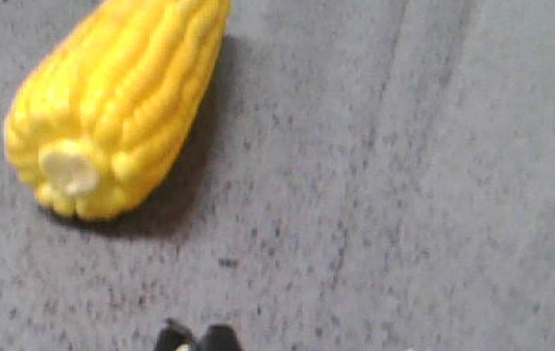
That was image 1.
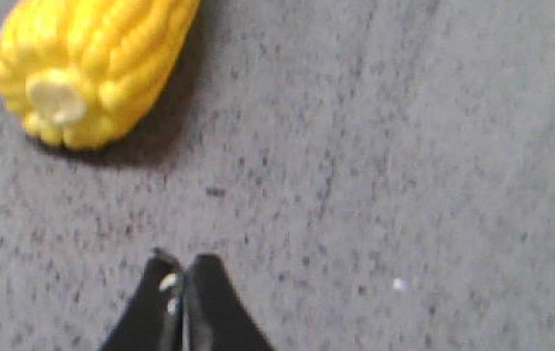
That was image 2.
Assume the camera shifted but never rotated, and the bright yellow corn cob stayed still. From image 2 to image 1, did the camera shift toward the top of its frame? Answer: Yes
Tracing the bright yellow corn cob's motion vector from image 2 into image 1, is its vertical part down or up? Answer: Down
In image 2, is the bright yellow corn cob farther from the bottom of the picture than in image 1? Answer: Yes
